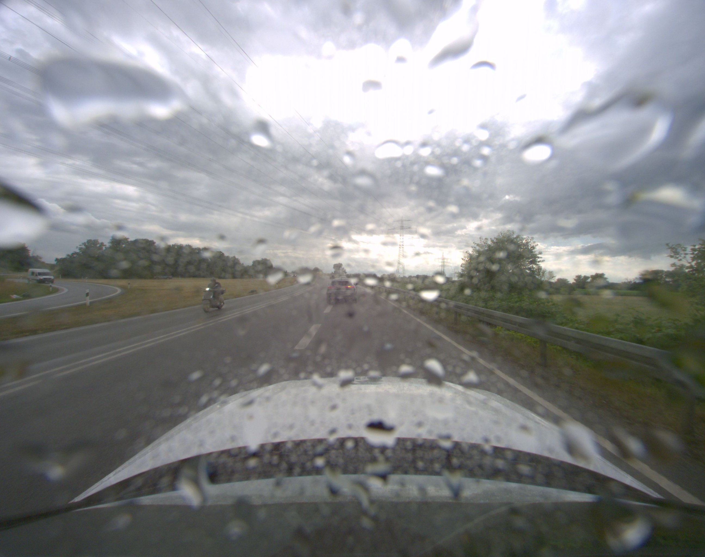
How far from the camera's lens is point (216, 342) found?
668 cm

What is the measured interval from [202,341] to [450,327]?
6.96 metres

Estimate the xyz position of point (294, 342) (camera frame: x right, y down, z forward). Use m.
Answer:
(-1.54, 1.57, 6.47)

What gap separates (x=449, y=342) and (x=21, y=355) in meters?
9.38

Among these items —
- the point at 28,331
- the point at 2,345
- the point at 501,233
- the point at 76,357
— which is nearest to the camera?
the point at 76,357

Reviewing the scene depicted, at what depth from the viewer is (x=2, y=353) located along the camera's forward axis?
5979mm

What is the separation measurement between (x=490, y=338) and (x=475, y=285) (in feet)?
35.1

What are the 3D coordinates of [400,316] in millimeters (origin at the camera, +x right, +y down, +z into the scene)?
(1668, 1518, 10289)

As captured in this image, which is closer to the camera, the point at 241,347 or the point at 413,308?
the point at 241,347

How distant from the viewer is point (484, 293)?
46.3 feet

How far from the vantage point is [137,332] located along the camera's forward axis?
319 inches

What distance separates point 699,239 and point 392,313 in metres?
8.78

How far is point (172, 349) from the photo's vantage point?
19.8 feet

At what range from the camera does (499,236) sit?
54.3 feet

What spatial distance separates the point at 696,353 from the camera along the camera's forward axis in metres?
5.97

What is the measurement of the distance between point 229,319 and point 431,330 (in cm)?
754

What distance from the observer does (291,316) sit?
10.8 m

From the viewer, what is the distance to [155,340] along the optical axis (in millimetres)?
6850

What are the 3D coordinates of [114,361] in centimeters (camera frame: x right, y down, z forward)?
(-477, 164, 518)

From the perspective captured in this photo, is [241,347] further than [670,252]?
No

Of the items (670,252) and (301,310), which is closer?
(670,252)

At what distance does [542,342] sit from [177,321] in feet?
38.0

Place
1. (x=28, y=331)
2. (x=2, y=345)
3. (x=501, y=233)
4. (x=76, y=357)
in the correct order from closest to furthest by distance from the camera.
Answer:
(x=76, y=357) → (x=2, y=345) → (x=28, y=331) → (x=501, y=233)
